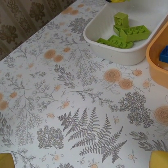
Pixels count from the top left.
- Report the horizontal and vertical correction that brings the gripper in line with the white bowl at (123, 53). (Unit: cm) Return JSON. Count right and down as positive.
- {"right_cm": 9.4, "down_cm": -1.6}
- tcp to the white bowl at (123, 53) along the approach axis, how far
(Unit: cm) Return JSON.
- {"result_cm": 27.5}
